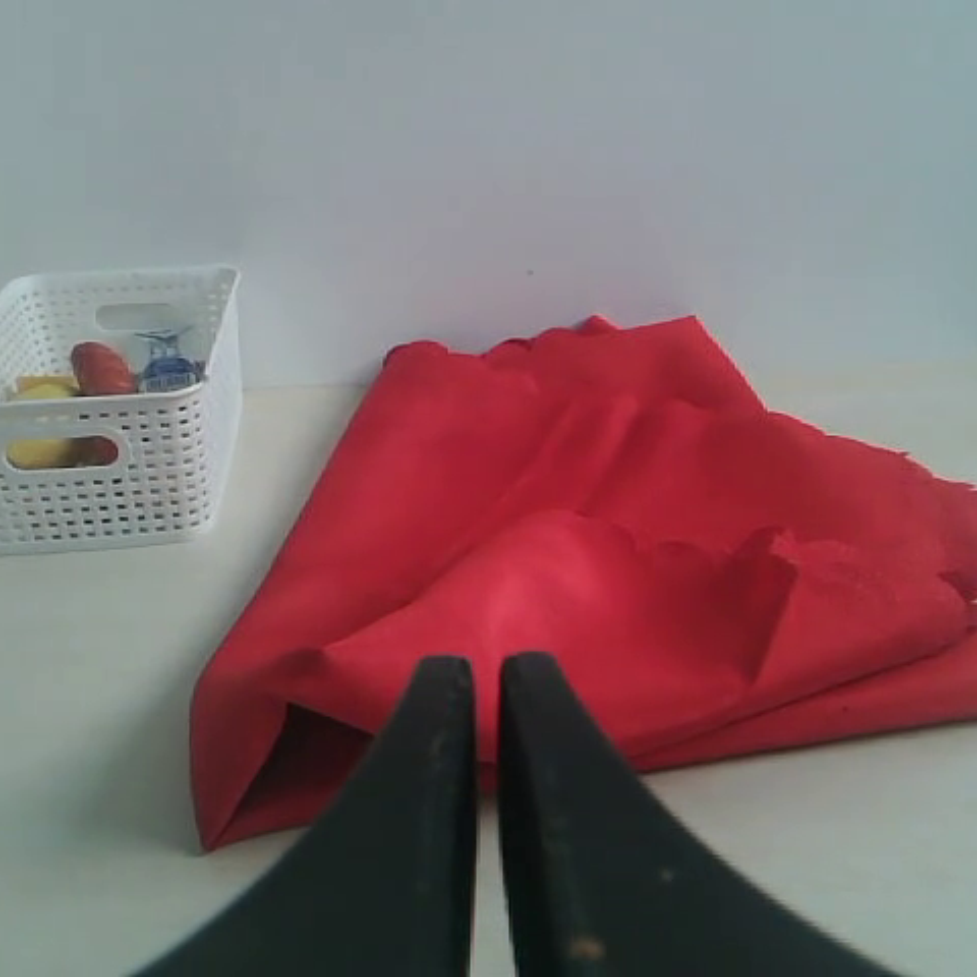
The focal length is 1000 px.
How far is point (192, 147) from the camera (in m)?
0.627
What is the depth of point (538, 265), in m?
0.679
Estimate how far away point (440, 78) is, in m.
0.611
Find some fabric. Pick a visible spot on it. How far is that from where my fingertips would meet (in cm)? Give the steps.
Where the fingertips would meet: pixel (485, 731), depth ~ 12.0 cm
Fabric: pixel (745, 581), depth ~ 39.0 cm
Ahead = object depth - fingertip depth = 39.0 - 12.0 = 27.0 cm
Right of the fingertips ~ 10.4 cm
Down from the fingertips ~ 1.7 cm
Total distance = sqrt(ahead**2 + right**2 + down**2) = sqrt(27.0**2 + 10.4**2 + 1.7**2) = 29.0 cm
